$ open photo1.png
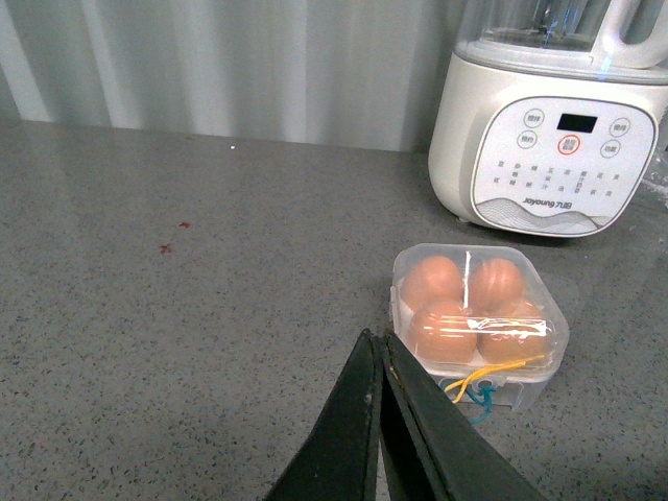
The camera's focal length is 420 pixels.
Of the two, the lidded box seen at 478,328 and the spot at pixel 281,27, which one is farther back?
the spot at pixel 281,27
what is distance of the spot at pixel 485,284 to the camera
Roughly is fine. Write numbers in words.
twenty-eight centimetres
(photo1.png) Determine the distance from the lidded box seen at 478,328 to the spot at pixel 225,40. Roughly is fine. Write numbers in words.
fifty-six centimetres
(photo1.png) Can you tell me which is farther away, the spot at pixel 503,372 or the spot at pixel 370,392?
the spot at pixel 503,372
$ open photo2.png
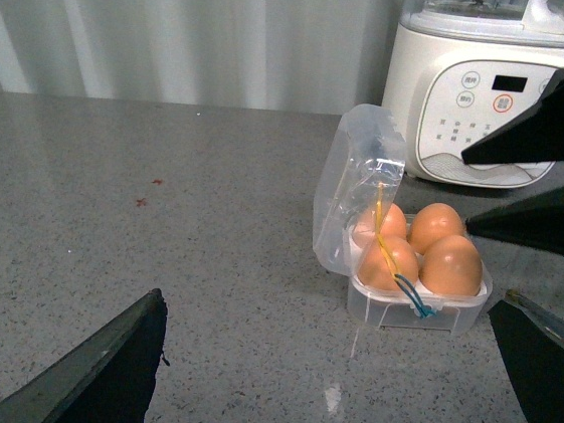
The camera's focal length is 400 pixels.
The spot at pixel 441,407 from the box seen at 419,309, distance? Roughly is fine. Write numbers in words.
six centimetres
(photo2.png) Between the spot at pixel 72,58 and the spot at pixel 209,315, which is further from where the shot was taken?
the spot at pixel 72,58
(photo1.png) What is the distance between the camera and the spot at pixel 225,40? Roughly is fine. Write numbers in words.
sixty centimetres
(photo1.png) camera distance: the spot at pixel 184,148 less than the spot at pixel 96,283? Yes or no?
no
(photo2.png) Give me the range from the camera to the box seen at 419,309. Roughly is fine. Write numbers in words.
twenty-six centimetres
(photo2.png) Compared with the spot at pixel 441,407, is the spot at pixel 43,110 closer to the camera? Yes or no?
no
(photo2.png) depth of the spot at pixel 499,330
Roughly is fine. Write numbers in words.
ten centimetres
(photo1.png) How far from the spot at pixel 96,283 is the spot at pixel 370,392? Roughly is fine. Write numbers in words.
thirty-four centimetres
